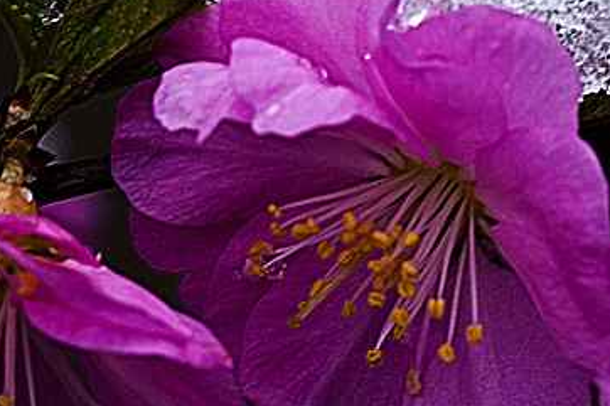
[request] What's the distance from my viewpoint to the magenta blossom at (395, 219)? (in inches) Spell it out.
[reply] five inches
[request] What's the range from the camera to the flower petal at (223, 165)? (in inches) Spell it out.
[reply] five inches
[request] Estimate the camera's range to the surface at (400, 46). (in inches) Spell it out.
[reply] four inches
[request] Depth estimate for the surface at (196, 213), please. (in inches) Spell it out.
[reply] five inches
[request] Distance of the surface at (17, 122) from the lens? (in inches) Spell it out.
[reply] four inches
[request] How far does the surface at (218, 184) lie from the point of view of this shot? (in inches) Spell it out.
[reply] five inches
